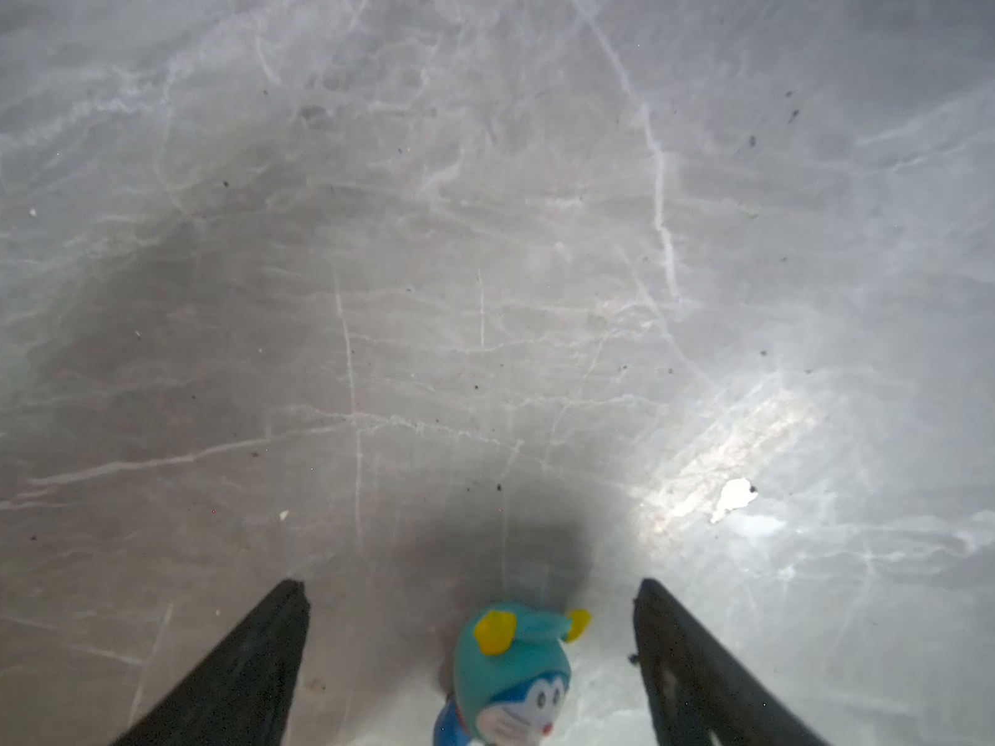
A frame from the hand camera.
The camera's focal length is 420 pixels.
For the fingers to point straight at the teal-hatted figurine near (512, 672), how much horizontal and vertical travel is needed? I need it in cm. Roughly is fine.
right: 1 cm; down: 1 cm
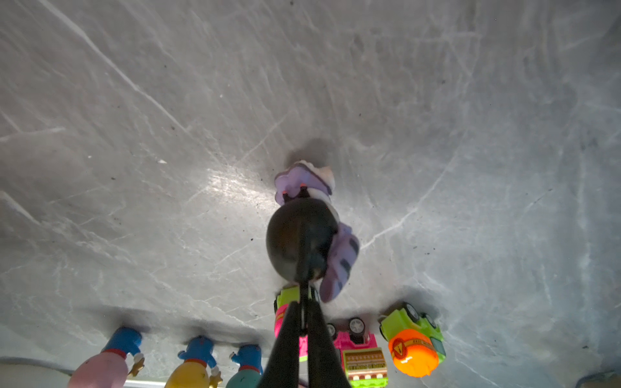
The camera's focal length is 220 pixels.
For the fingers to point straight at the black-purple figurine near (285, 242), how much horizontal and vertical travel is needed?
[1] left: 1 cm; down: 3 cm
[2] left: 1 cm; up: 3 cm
2
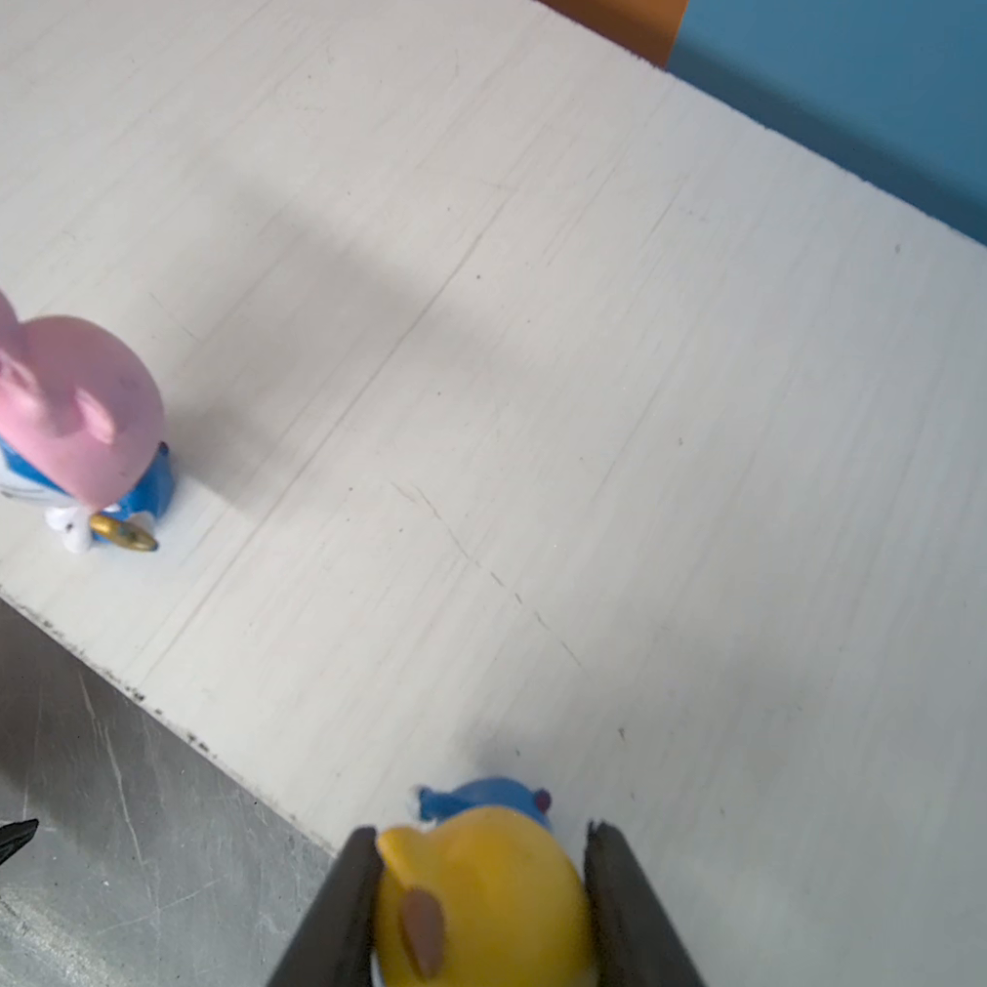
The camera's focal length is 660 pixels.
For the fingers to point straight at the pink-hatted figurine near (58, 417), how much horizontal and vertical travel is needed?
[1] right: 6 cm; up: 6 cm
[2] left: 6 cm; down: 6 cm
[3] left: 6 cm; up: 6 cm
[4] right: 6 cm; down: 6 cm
3
